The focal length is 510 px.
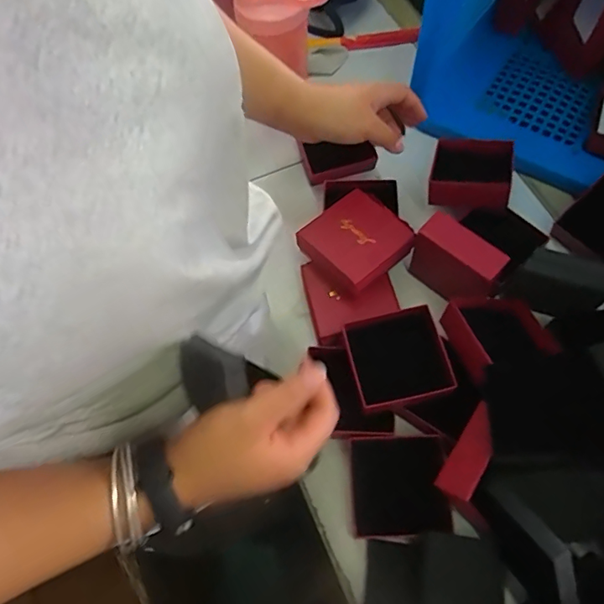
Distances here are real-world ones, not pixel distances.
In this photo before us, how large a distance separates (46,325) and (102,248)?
3.8 cm

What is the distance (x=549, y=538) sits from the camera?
0.359 metres

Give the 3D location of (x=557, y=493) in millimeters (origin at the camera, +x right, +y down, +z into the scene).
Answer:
(199, 149, 399)

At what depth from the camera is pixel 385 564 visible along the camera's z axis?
18.07 inches

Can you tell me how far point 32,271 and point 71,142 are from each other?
56mm

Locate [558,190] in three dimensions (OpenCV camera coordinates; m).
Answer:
(0.319, -0.138, 0.641)

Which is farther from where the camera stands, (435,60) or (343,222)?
(435,60)

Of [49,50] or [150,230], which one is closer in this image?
[49,50]

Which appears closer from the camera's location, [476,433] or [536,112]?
[476,433]

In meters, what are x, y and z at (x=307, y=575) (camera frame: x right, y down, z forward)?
(0.012, 0.610, 1.146)

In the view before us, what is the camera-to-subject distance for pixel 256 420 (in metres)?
0.302

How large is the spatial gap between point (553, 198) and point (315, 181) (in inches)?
11.70

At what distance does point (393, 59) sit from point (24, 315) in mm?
850

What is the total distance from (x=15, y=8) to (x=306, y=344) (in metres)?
0.436

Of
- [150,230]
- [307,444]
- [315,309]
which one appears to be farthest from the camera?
[315,309]

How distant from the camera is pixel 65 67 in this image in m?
0.207

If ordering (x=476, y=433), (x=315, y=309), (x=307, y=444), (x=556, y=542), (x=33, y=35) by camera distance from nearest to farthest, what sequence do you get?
(x=33, y=35) → (x=307, y=444) → (x=556, y=542) → (x=476, y=433) → (x=315, y=309)

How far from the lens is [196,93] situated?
0.258m

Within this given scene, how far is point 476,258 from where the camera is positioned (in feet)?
1.675

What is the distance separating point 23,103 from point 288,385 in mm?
196

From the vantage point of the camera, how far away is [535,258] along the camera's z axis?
20.43 inches

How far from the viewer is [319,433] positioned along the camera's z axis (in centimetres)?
32.4

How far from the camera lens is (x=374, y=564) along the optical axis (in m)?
0.464
